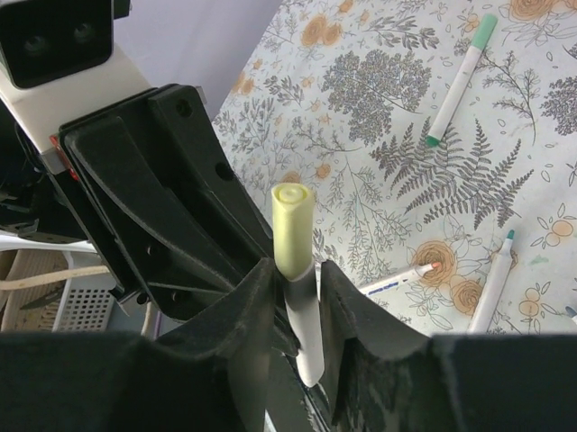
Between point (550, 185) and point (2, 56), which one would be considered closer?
point (2, 56)

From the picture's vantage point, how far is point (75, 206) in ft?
0.573

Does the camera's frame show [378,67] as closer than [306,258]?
No

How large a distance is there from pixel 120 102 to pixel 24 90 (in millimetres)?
37

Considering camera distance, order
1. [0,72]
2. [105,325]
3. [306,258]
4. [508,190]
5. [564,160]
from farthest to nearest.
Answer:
1. [105,325]
2. [508,190]
3. [564,160]
4. [0,72]
5. [306,258]

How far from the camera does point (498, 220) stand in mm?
299

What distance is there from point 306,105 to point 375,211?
0.628 ft

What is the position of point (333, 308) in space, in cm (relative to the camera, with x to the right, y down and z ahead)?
(1.1, 2.3, 9.8)

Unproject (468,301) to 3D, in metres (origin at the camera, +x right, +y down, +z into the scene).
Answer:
(0.141, 0.067, 0.301)

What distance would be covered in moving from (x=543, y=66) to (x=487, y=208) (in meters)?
0.120

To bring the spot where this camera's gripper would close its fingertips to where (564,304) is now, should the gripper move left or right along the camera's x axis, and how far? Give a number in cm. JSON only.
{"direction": "right", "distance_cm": 18.3}

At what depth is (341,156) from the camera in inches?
17.18

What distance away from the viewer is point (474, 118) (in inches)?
13.12

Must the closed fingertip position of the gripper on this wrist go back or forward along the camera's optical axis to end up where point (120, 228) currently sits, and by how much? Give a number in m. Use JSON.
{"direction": "forward", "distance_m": 0.022}

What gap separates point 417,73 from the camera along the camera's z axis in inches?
15.26

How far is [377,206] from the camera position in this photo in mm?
385

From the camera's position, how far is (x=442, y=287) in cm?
31.8

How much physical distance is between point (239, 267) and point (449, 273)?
0.218m

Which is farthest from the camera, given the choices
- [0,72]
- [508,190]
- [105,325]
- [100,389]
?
[105,325]

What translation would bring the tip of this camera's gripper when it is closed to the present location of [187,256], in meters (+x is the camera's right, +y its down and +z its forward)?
(-0.044, -0.003, 0.010)

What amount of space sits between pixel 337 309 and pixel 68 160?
5.04 inches

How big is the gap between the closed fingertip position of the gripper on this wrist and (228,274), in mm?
30

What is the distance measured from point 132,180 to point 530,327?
0.272m

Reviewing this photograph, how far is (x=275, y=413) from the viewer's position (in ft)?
1.352

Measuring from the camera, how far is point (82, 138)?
15.0cm

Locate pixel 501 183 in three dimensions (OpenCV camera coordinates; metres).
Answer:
(0.169, -0.026, 0.304)

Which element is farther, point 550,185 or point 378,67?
point 378,67
